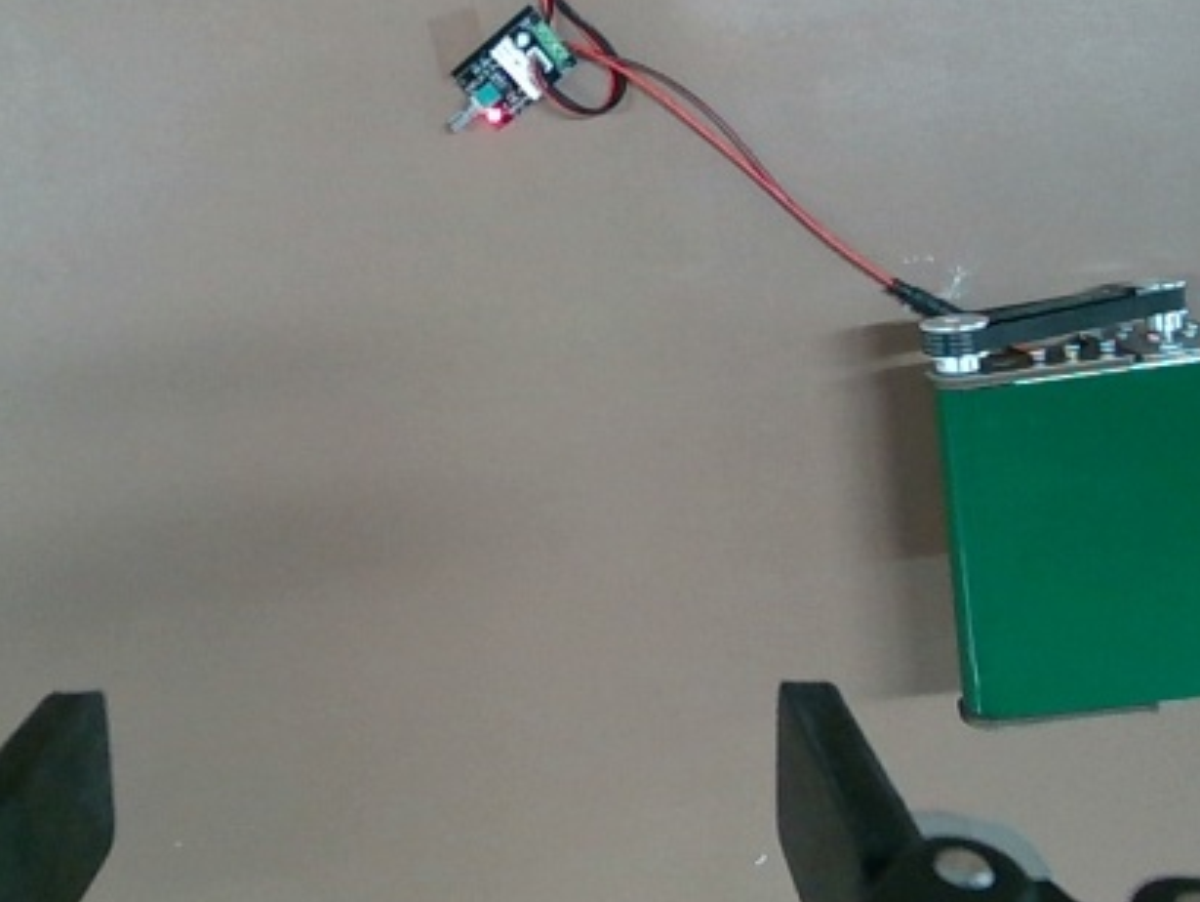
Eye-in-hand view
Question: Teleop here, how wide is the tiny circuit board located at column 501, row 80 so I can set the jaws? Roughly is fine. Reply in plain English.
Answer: Around 35 millimetres across.

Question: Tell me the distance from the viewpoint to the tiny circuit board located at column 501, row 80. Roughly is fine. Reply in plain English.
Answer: It's roughly 525 millimetres from the lens.

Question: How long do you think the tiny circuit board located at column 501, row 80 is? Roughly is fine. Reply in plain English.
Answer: It comes to about 65 millimetres.

